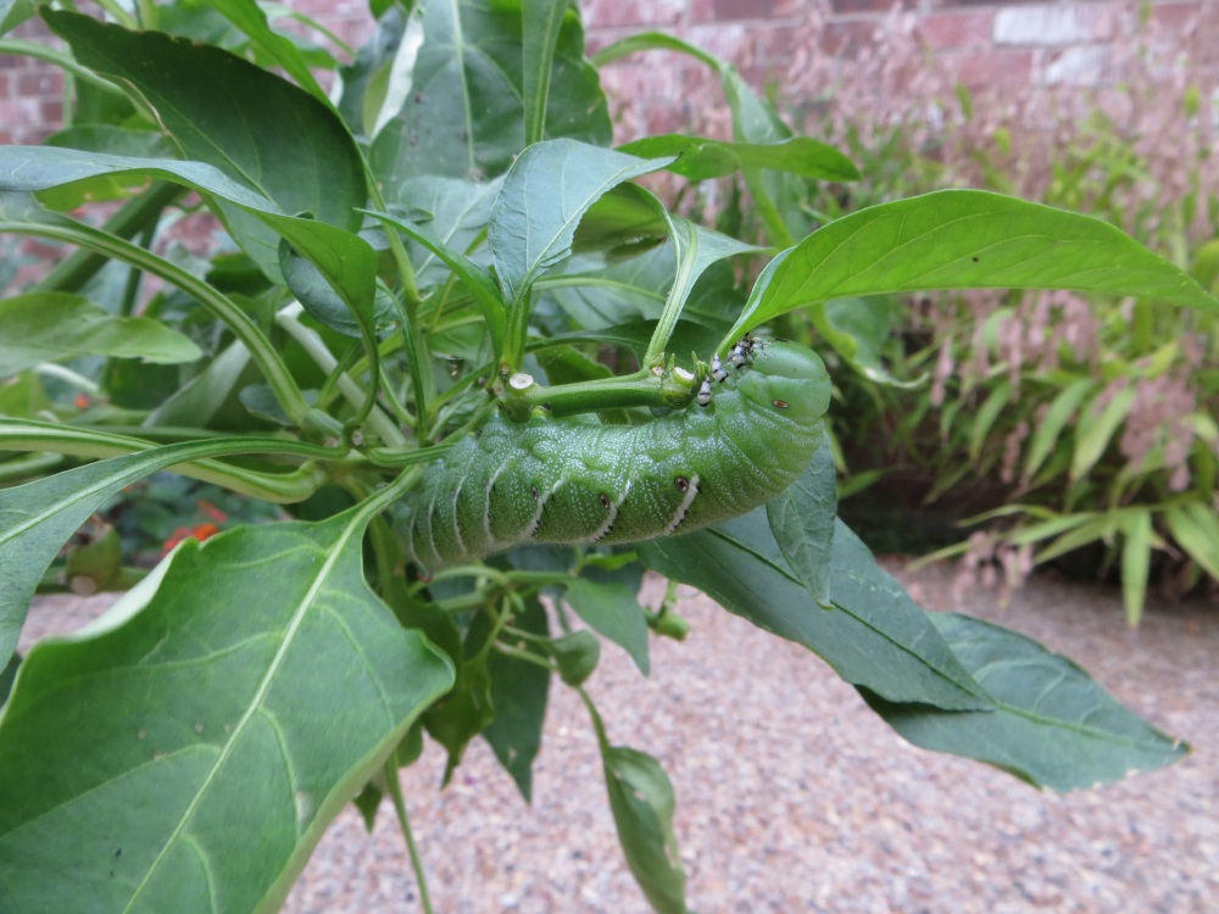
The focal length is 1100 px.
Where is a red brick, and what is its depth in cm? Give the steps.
Location: (994, 68)
Edge pixels: (946, 62), (1031, 68)
Size in pixels = sqrt((1031 - 946)^2 + (68 - 62)^2) = 85 px
Physical size ≈ 19.0 cm
Distance from the camera = focal length * physical size / size in pixels = 1100 * 19.0 / 85 = 245.9 cm
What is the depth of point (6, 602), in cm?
35.6
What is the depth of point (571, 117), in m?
0.540
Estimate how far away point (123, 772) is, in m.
0.321
